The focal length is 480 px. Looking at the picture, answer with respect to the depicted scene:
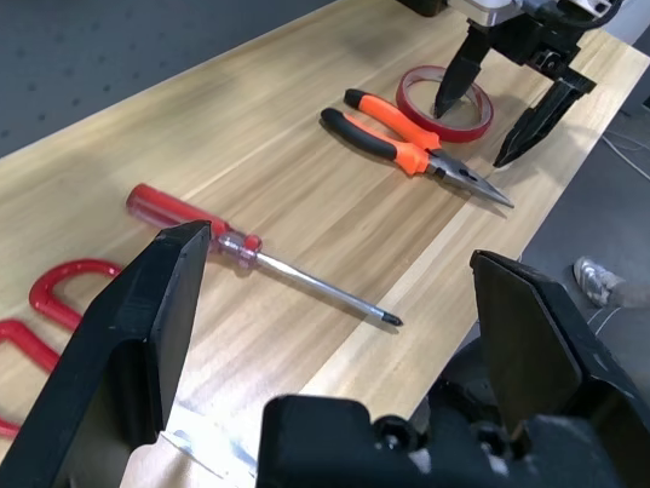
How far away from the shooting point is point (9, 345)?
253mm

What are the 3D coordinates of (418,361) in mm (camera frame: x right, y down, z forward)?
(55, 70, 283)

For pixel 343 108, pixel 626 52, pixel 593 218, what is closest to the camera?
pixel 343 108

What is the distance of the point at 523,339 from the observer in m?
0.097

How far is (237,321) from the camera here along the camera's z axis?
0.921ft

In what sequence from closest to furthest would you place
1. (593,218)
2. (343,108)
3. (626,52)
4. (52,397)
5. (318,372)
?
(52,397) < (318,372) < (343,108) < (626,52) < (593,218)

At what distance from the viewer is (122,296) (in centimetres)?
8.6

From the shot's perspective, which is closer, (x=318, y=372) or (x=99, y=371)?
(x=99, y=371)

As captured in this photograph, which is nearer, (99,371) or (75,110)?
(99,371)

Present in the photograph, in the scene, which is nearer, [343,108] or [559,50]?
[559,50]

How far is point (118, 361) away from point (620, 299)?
119.7 cm

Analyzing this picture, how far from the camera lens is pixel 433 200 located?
0.354 m

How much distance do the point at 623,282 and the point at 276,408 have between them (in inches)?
47.86

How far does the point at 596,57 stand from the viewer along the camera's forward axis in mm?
507

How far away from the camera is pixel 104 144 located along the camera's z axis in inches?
13.28

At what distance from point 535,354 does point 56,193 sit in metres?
0.314

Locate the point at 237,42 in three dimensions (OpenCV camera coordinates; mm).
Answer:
(-77, -175, 402)

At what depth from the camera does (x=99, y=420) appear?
71mm

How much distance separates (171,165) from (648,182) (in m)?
1.378

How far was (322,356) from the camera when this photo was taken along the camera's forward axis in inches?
10.86

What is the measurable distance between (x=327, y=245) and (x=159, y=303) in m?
0.237

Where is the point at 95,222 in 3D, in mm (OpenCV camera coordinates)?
(-151, -14, 302)

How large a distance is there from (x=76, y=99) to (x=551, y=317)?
0.317m
